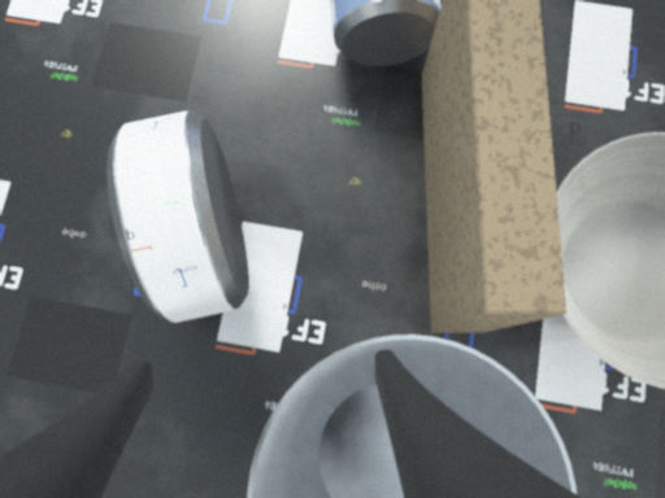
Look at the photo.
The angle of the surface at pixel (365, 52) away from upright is 0°.
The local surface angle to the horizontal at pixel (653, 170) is 60°.
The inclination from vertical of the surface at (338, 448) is 90°.
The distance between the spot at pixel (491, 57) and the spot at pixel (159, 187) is 121 mm.
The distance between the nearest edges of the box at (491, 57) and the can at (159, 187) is 83 mm.
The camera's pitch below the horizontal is 78°.
